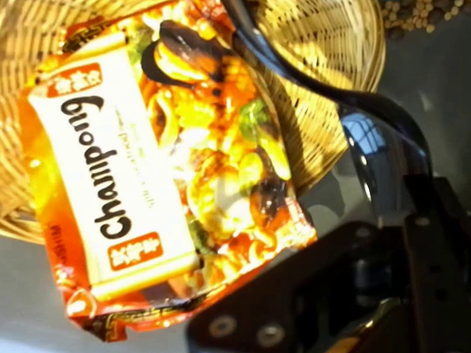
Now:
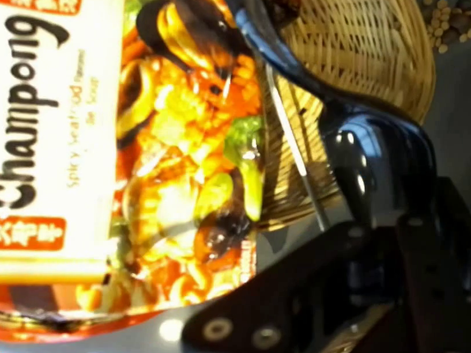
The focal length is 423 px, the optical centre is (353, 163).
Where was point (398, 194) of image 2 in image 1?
moved
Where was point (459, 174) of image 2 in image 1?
[461, 141]
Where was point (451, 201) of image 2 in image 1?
on the gripper
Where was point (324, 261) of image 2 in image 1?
on the gripper
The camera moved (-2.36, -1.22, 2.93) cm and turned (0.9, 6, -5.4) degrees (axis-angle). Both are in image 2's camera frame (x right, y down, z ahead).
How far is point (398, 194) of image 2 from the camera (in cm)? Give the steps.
In image 1: it moved, so can't triangulate
Depth ≈ 14.3 cm
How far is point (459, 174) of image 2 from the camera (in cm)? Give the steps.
In image 1: (461, 141)
Lens distortion: small
Corrected for the turn = (461, 141) rotated by (-0.9, -6, 5.4) degrees = (416, 156)
Parallax in x = 416 − 459 = -43 px
Pixels from centre = 416 − 353 = 63 px
Depth = (focal length × move right − pixels from centre × move ahead) ÷ parallax = (423 × (-2.36) − 63 × 2.93) ÷ (-43) = (-998.28 − 184.59) ÷ (-43) = -1182.87 ÷ (-43) = 27.5 cm
